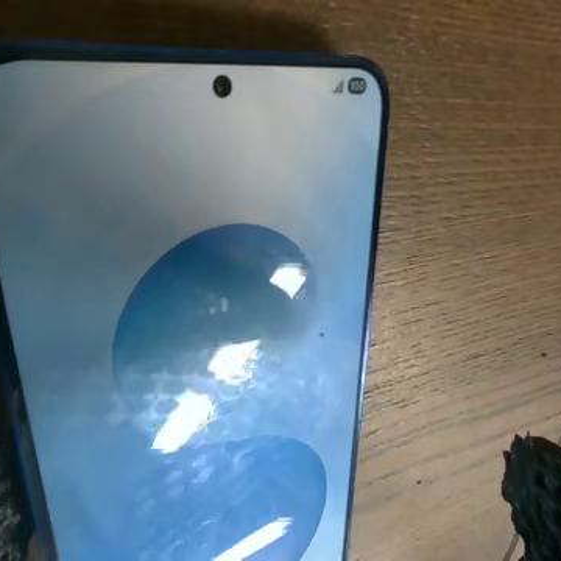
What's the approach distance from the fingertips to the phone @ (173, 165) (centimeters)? 0.6 centimeters
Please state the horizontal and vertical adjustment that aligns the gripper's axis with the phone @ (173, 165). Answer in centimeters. Left: 1.6 centimeters and up: 5.4 centimeters
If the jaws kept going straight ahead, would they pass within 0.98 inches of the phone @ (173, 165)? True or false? False
